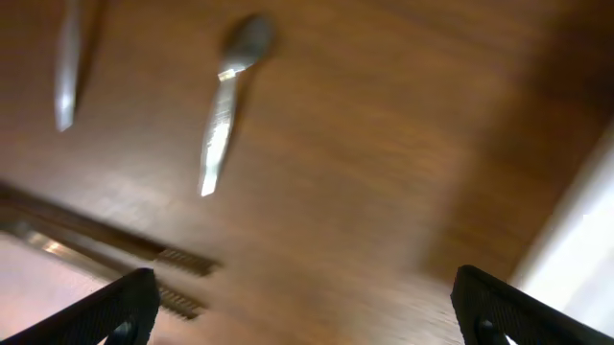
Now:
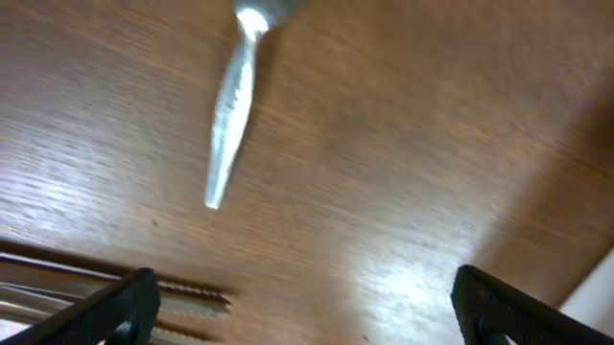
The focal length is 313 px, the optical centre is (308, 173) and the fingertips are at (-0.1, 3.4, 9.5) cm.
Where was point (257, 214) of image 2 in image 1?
[238, 202]
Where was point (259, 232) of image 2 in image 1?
[240, 216]
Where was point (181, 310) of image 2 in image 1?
[179, 276]
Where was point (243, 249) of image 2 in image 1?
[229, 229]
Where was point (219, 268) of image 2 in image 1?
[210, 242]
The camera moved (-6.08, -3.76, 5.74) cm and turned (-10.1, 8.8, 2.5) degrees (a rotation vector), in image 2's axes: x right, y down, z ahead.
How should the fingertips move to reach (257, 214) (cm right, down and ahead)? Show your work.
Match in image 1: (238, 202)
Lens distortion: small
Without the rotation = (238, 202) rotated by (10.1, -8.8, -2.5) degrees = (186, 151)
Shift in x = 186 − 257 = -71 px
Pixels from centre = 186 − 308 = -122 px
Depth = (focal length × move right − pixels from centre × move ahead) ÷ shift = (313 × (-6.08) − (-122) × 5.74) ÷ (-71) = (-1903.04 − (-700.28)) ÷ (-71) = -1202.76 ÷ (-71) = 16.9 cm
Right of the camera = (x − centre x) × depth ÷ focal length = (257 − 308) × 16.9 ÷ 313 = -2.8 cm
Down from the camera = (y − centre y) × depth ÷ focal length = (214 − 173) × 16.9 ÷ 313 = 2.2 cm
From the fingertips = (right, down, depth) − fingertips = (-2.8, 2.2, 16.9) − (-0.1, 3.4, 9.5) = (-2.7, -1.2, 7.4) cm
Between the fingers? no
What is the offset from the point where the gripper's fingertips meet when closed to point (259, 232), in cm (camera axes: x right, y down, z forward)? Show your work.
Match in image 1: (240, 216)
Lens distortion: small
Without the rotation = (240, 216) rotated by (10.1, -8.8, -2.5) degrees = (189, 165)
Shift in x = 189 − 259 = -70 px
Pixels from centre = 189 − 308 = -119 px
Depth = (focal length × move right − pixels from centre × move ahead) ÷ shift = (313 × (-6.08) − (-119) × 5.74) ÷ (-70) = (-1903.04 − (-683.06)) ÷ (-70) = -1219.98 ÷ (-70) = 17.4 cm
Right of the camera = (x − centre x) × depth ÷ focal length = (259 − 308) × 17.4 ÷ 313 = -2.7 cm
Down from the camera = (y − centre y) × depth ÷ focal length = (232 − 173) × 17.4 ÷ 313 = 3.3 cm
From the fingertips = (right, down, depth) − fingertips = (-2.7, 3.3, 17.4) − (-0.1, 3.4, 9.5) = (-2.6, -0.1, 7.9) cm
Between the fingers? no
